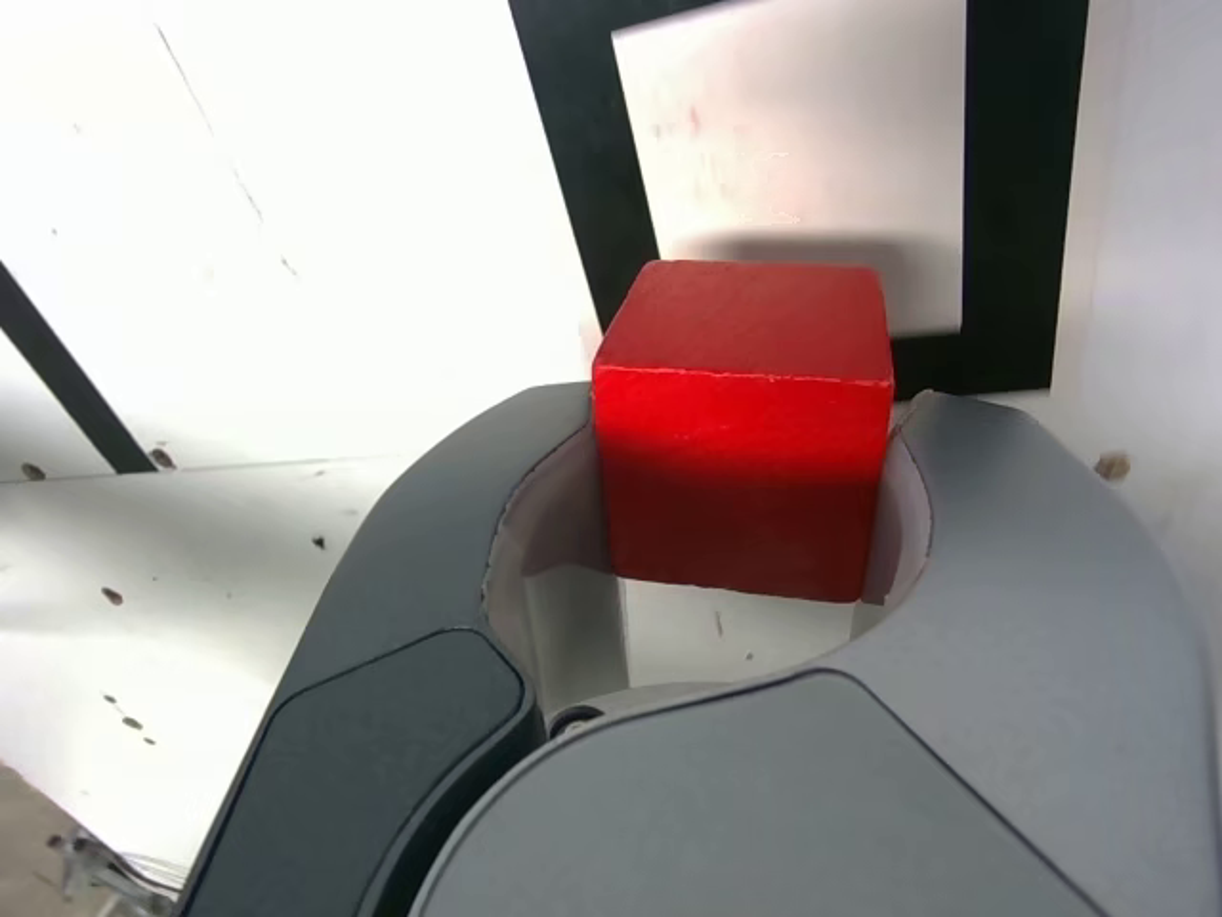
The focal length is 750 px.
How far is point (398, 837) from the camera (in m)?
0.06
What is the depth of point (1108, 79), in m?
0.13
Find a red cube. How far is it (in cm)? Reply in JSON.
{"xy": [745, 383], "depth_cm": 9.6}
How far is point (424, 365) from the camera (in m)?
0.20
